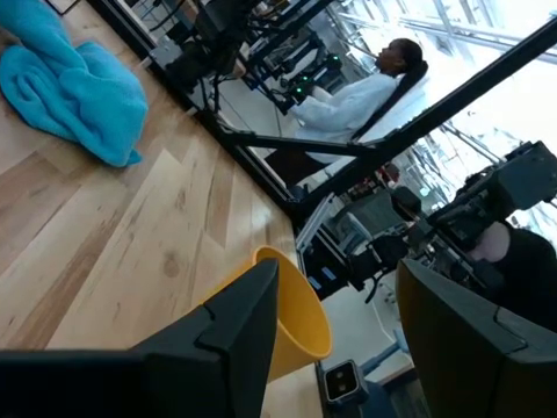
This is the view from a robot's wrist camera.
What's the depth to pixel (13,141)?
Its depth is about 12.5 inches.
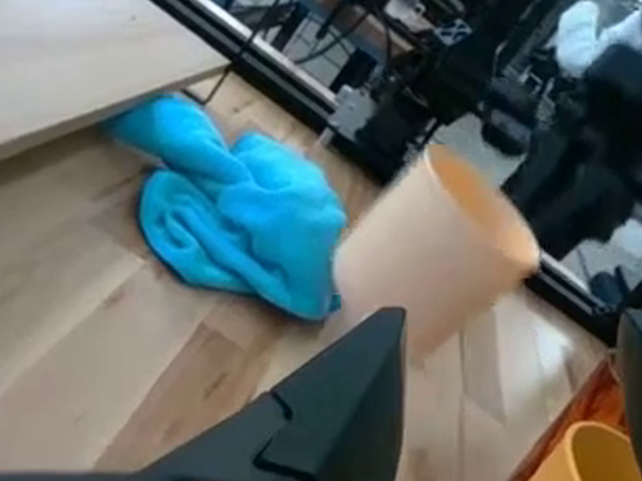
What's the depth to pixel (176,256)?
Its depth is about 16.5 inches.
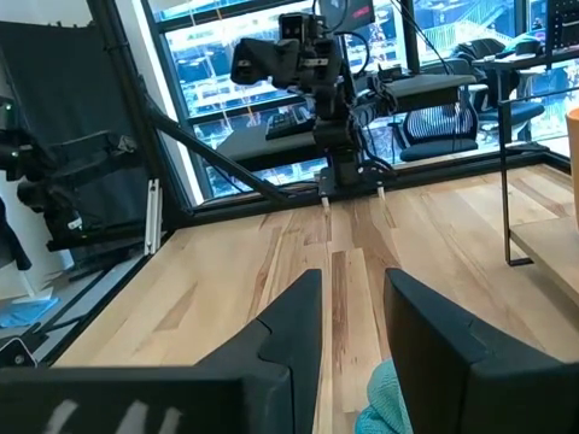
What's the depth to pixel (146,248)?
Its depth is about 29.1 inches.
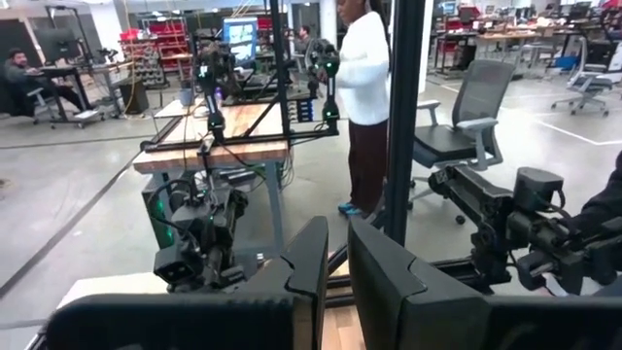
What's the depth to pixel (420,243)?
Its depth is about 84.5 inches.
